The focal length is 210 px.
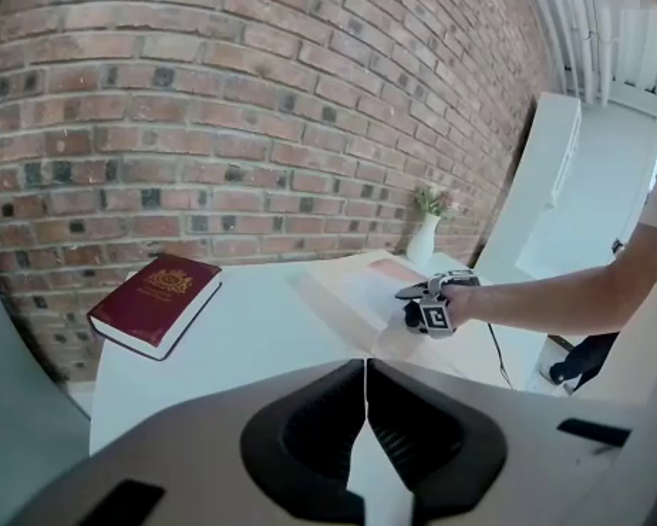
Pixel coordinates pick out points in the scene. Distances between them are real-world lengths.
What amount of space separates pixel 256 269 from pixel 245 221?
0.132m

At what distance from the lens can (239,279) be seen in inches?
20.85

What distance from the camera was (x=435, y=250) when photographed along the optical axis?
107.5cm

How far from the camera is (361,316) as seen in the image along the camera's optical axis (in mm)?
405

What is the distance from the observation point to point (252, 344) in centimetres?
37.2

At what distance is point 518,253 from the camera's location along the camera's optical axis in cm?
109.8

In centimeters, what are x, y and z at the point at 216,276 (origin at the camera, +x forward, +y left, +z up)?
(45.5, 24.2, -3.0)

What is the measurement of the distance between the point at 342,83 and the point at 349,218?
390 mm

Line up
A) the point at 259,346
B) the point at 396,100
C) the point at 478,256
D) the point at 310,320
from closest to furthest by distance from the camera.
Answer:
the point at 259,346, the point at 310,320, the point at 396,100, the point at 478,256

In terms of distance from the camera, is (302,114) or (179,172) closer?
(179,172)

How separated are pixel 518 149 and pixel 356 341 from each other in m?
1.709

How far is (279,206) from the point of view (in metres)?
0.558

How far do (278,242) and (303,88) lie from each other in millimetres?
397

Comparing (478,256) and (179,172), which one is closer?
(179,172)

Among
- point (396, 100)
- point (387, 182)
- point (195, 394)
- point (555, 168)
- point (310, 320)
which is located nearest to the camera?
point (195, 394)

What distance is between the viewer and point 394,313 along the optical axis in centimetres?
51.1

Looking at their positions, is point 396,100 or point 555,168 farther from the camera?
point 555,168

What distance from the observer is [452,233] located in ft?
3.565

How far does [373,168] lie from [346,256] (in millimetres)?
314

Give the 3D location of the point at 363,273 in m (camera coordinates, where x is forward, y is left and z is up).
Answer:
(0.658, -0.107, -0.033)

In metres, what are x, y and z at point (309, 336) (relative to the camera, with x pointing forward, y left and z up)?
(0.416, 0.040, -0.143)

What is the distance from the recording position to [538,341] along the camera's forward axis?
478mm

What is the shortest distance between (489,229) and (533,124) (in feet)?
2.774
